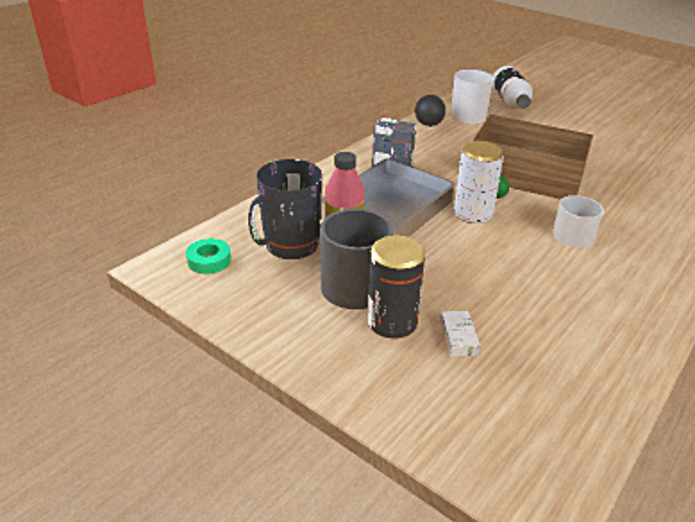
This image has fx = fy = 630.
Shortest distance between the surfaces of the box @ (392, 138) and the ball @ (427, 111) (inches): 6
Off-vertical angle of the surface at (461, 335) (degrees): 90
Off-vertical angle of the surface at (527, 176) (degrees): 0
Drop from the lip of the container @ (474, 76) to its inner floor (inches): 3
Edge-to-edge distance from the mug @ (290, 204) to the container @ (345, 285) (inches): 2
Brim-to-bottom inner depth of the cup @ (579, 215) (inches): 2
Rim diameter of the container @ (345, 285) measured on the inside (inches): 3
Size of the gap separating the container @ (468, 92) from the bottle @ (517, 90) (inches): 2
